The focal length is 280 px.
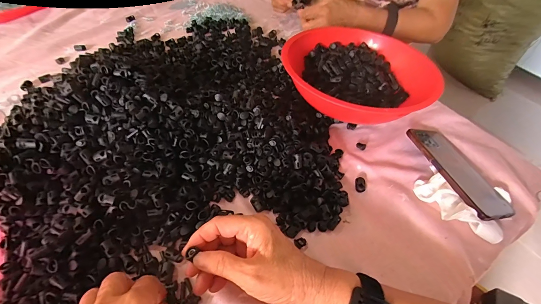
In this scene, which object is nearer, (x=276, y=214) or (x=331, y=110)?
(x=276, y=214)

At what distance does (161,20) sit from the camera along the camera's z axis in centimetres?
67.2

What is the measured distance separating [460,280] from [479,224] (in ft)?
0.26

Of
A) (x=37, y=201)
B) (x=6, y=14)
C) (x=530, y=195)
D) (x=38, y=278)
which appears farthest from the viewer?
(x=6, y=14)

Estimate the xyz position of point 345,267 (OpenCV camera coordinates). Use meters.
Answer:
(0.087, 0.134, 0.326)

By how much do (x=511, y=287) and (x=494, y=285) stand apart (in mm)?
42

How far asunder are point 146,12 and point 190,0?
133 millimetres

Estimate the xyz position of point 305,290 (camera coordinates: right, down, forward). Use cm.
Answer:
(3.1, 12.3, 24.7)

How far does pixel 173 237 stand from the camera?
1.074 ft

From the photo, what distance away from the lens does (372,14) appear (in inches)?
25.43

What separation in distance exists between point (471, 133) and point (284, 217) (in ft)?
1.24

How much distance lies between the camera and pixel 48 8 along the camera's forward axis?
25.96 inches

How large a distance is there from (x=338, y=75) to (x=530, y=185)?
336 mm

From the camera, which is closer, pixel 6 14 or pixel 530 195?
pixel 530 195

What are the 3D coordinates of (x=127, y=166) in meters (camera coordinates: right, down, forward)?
(-0.184, 0.018, 0.359)

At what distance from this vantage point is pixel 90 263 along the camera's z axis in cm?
29.5

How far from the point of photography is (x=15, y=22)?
631 millimetres

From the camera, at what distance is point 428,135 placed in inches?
17.79

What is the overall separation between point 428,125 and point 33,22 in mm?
862

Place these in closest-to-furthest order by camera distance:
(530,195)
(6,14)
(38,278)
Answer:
(38,278) < (530,195) < (6,14)

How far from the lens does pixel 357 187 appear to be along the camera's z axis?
39.2cm

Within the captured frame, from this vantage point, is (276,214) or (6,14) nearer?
(276,214)

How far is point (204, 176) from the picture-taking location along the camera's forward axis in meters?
0.37
